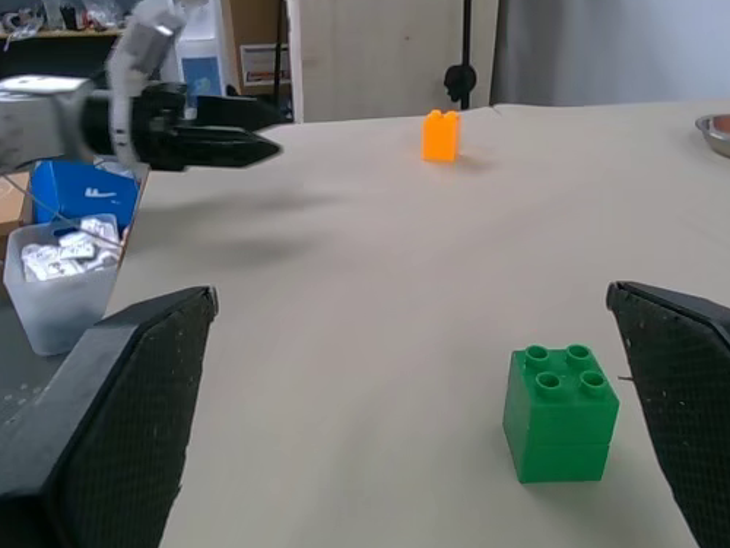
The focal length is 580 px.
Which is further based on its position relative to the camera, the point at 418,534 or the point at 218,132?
the point at 218,132

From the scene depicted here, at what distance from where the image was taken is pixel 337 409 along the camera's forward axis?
253 mm

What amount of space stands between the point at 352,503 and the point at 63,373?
160 millimetres

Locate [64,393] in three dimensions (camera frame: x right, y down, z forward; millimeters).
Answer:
(-34, 13, 66)

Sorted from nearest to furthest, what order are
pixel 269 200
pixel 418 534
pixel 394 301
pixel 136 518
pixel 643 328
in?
pixel 136 518, pixel 643 328, pixel 418 534, pixel 394 301, pixel 269 200

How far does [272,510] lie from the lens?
8.19 inches

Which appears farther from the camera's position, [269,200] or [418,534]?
[269,200]

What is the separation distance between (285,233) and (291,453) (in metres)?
0.206

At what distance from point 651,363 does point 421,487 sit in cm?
14.5

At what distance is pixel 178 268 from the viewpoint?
0.365m

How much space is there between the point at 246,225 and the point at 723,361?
1.232 ft

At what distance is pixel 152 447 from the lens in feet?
0.248

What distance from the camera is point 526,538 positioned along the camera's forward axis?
0.639ft

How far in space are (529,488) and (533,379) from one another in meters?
0.043

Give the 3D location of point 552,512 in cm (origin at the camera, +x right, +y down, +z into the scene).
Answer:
(6.7, 8.5, 20.4)

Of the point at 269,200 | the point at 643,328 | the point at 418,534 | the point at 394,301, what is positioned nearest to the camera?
the point at 643,328

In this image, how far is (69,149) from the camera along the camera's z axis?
0.401 metres

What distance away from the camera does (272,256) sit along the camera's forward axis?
379mm

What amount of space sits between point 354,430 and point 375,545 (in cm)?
5.5

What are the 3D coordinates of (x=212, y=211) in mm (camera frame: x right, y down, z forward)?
(-116, -48, 444)

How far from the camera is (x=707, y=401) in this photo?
7.4 centimetres

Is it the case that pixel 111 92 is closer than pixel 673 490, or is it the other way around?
pixel 673 490

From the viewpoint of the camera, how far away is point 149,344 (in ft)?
0.253
